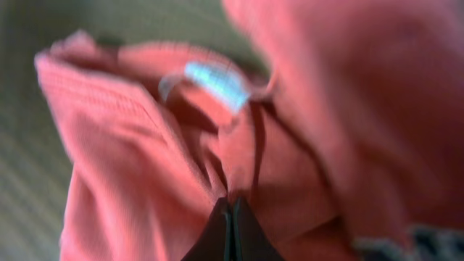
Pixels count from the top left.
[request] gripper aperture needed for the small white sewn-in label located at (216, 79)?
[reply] about 0.016 m
